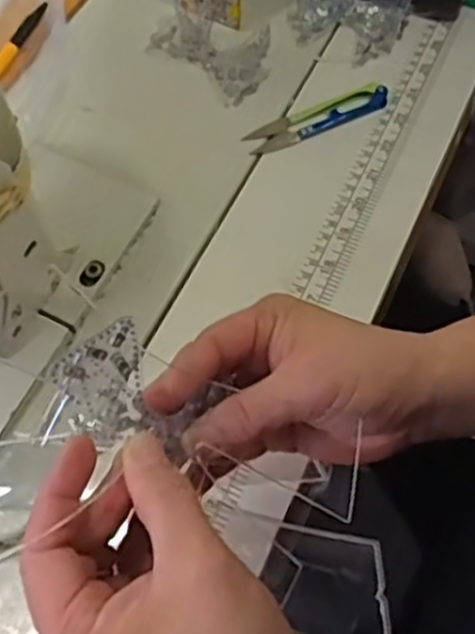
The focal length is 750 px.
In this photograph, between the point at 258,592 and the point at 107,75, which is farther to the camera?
the point at 107,75

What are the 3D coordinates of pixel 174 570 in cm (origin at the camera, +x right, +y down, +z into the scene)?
(-2.0, 8.3, 26.6)

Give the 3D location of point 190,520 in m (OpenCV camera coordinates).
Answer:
(-0.016, 0.069, 0.275)

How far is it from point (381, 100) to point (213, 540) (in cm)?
33.7

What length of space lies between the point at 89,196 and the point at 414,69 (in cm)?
24.4

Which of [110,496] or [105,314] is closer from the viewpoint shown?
[110,496]

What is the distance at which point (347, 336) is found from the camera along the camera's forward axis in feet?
1.087

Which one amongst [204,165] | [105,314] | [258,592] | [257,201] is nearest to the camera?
[258,592]

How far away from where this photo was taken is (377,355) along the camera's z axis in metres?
0.321

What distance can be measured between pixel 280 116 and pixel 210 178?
72 millimetres

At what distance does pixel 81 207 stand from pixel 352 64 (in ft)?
0.717

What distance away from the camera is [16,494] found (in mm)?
412

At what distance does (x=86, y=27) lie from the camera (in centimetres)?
52.4

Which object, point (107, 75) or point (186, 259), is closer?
point (186, 259)

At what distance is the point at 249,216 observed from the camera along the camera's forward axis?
0.637 metres

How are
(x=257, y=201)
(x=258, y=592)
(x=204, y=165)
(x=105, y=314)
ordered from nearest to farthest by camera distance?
1. (x=258, y=592)
2. (x=105, y=314)
3. (x=204, y=165)
4. (x=257, y=201)

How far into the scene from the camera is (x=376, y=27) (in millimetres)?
519

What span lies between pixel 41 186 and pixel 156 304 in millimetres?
111

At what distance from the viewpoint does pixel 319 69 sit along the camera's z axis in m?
0.524

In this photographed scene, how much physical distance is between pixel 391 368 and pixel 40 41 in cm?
35.5

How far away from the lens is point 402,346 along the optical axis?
329 millimetres

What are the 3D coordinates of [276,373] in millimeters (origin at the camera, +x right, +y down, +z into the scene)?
(17, 22, 319)

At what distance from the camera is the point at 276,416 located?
0.311 meters
